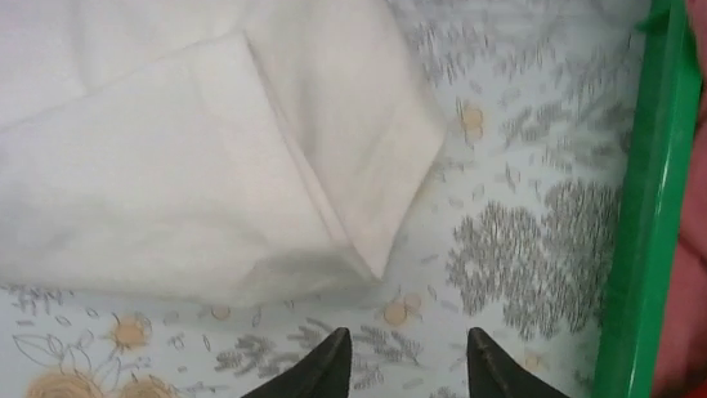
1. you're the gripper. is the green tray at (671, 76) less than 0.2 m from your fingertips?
yes
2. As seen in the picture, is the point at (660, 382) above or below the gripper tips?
below
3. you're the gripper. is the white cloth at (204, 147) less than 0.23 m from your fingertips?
yes
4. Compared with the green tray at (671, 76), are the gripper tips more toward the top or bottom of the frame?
bottom
